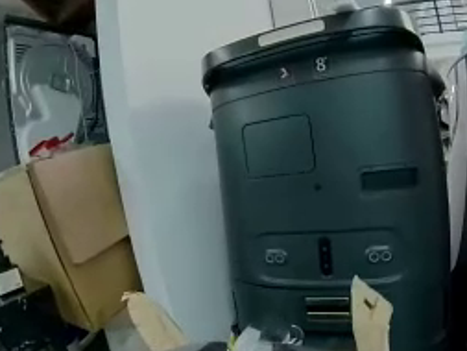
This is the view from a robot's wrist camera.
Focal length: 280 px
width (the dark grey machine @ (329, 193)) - 51.3cm.
